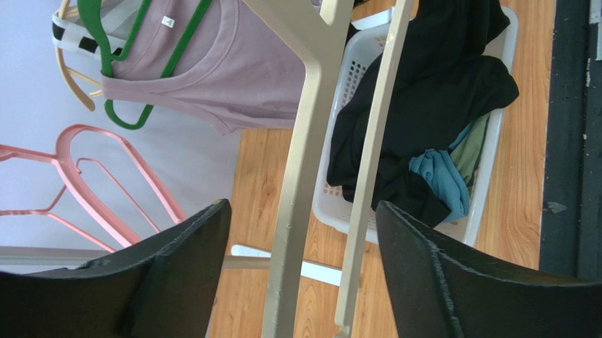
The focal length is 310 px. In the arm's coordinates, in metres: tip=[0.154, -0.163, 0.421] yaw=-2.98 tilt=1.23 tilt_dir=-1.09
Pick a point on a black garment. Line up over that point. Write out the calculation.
Black garment: pixel (454, 82)
Where the gripper would land: (470, 233)
Error right in the picture ≈ 0.011 m (measured in the arm's xy plane; from this camera angle, the point appears left of the landing spot)
Error up in the picture ≈ 0.182 m
Picture right, in the arm's axes = (cos(yaw), sin(yaw)) = (cos(-2.98), sin(-2.98)) = (-0.987, -0.161)
Picture up, in the arm's axes = (-sin(yaw), cos(yaw)) = (0.161, -0.987)
Move = error right × picture right + error up × picture up = 0.011 × (-0.987, -0.161) + 0.182 × (0.161, -0.987) = (0.018, -0.181) m
Goal = tip + move = (0.154, -0.163) + (0.018, -0.181) = (0.172, -0.344) m
Distance to move = √(0.018² + (-0.181)²) = 0.182 m
Lined up to begin with (within 0.02 m)? 0.182 ≥ 0.02, so no
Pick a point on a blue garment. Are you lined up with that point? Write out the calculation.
Blue garment: pixel (433, 165)
Where the gripper would land: (470, 233)
Error right in the picture ≈ -0.039 m
Error up in the picture ≈ 0.094 m
Picture right, in the arm's axes = (cos(yaw), sin(yaw)) = (cos(-2.98), sin(-2.98)) = (-0.987, -0.161)
Picture up, in the arm's axes = (-sin(yaw), cos(yaw)) = (0.161, -0.987)
Move = error right × picture right + error up × picture up = -0.039 × (-0.987, -0.161) + 0.094 × (0.161, -0.987) = (0.054, -0.086) m
Goal = tip + move = (0.154, -0.163) + (0.054, -0.086) = (0.208, -0.249) m
Distance to move = √(0.054² + (-0.086)²) = 0.102 m
Lined up (within 0.02 m)? 0.102 ≥ 0.02, so no
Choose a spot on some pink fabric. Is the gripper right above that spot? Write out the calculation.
Pink fabric: pixel (235, 83)
Where the gripper would land: (470, 233)
Error right in the picture ≈ -0.309 m
Error up in the picture ≈ 0.253 m
Picture right, in the arm's axes = (cos(yaw), sin(yaw)) = (cos(-2.98), sin(-2.98)) = (-0.987, -0.161)
Picture up, in the arm's axes = (-sin(yaw), cos(yaw)) = (0.161, -0.987)
Move = error right × picture right + error up × picture up = -0.309 × (-0.987, -0.161) + 0.253 × (0.161, -0.987) = (0.346, -0.200) m
Goal = tip + move = (0.154, -0.163) + (0.346, -0.200) = (0.500, -0.363) m
Distance to move = √(0.346² + (-0.200)²) = 0.400 m
Lined up (within 0.02 m)? 0.400 ≥ 0.02, so no
